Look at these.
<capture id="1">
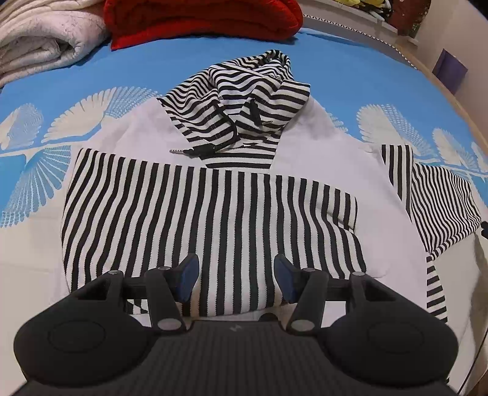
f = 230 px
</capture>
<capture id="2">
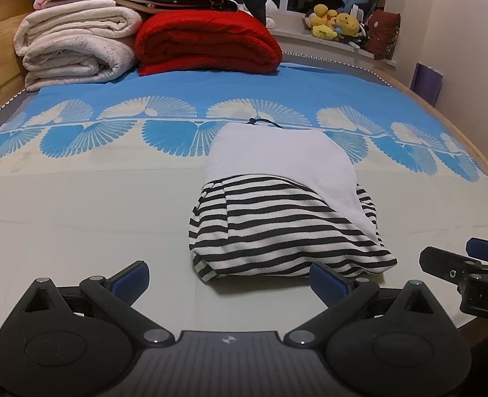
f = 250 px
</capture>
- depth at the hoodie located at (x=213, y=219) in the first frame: 25.0 centimeters
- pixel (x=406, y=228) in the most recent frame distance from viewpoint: 38.8 centimeters
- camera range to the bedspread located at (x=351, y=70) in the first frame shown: 52.5 centimeters
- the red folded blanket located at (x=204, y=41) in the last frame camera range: 77.2 centimeters
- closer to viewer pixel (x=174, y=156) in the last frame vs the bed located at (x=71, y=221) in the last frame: the bed located at (x=71, y=221) in the last frame
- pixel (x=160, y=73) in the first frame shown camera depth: 40.7 centimeters
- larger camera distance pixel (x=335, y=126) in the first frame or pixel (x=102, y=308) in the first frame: pixel (x=335, y=126) in the first frame
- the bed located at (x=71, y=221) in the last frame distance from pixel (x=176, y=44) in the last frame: 75.8 centimeters
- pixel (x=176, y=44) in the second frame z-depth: 77.2 centimeters
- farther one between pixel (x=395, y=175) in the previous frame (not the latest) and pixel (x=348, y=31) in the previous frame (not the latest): pixel (x=348, y=31) in the previous frame (not the latest)
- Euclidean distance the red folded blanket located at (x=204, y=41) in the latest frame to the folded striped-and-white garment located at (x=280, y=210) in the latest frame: 78.6 centimeters
